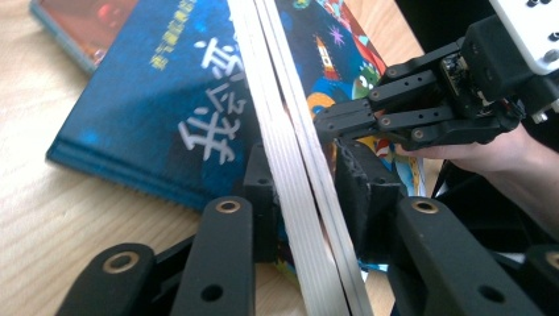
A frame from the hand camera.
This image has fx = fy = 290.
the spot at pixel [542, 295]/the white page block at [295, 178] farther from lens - The white page block at [295, 178].
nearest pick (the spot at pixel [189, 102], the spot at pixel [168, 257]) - The spot at pixel [168, 257].
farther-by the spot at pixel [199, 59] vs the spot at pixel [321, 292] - 0.091 m.
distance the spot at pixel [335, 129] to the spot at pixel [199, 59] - 0.095 m.
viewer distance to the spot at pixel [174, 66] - 0.158 m.
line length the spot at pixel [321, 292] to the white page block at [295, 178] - 0.032 m.
